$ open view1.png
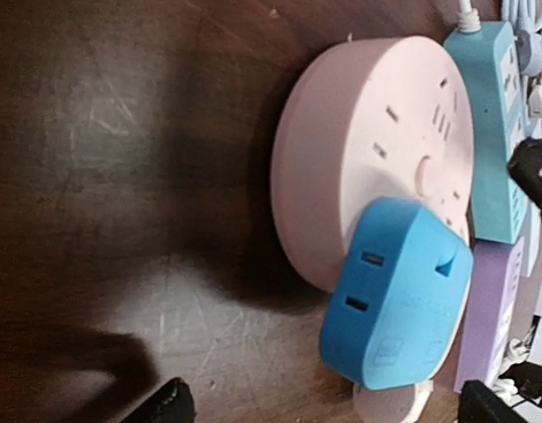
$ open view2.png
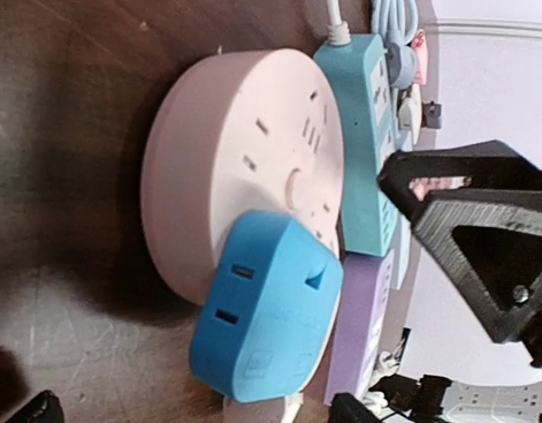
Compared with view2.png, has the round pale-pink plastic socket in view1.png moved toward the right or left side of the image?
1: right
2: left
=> 1
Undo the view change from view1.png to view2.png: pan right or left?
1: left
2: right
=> 1
